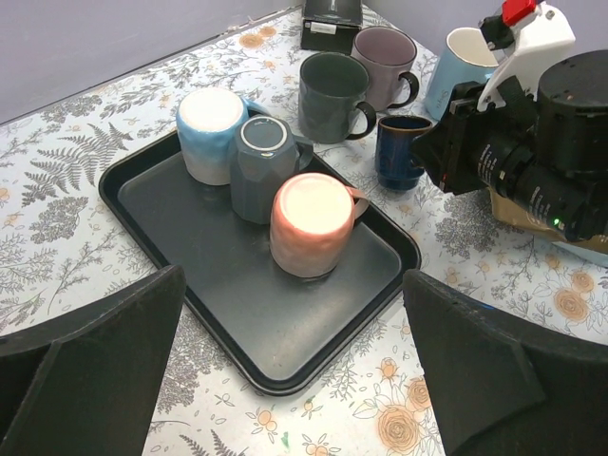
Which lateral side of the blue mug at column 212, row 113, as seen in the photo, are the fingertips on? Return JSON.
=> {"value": "right"}
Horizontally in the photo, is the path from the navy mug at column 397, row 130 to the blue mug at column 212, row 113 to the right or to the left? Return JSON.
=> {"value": "left"}
